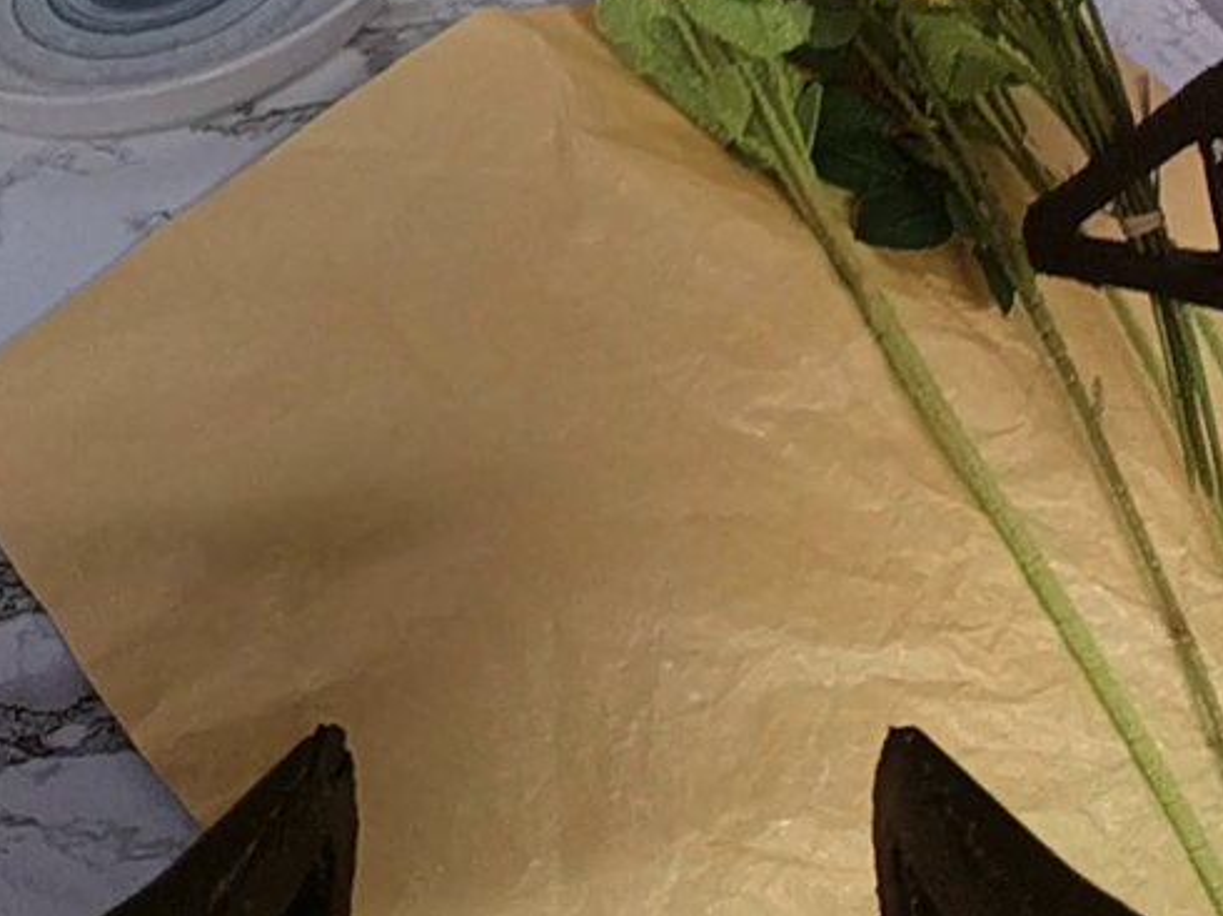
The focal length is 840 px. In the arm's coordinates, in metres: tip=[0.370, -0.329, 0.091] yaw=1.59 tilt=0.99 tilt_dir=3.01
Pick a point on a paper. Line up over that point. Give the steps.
Paper: pixel (485, 443)
Going straight down, the gripper lands at: (526, 788)
Offset right in the image ≈ -0.011 m
Offset up in the image ≈ 0.081 m
Image right, in the arm's axes = (cos(yaw), sin(yaw)) = (cos(1.59), sin(1.59)) = (-0.019, 1.000)
Image up, in the arm's axes = (-sin(yaw), cos(yaw)) = (-1.000, -0.019)
Move = offset right * image right + offset up * image up = -0.011 * (-0.019, 1.000) + 0.081 * (-1.000, -0.019) = (-0.081, -0.013) m
Goal = tip + move = (0.370, -0.329) + (-0.081, -0.013) = (0.289, -0.342) m
Distance to move = sqrt((-0.081)^2 + (-0.013)^2) = 0.082 m
Lined up already (within 0.02 m)? 0.082 >= 0.02, so no
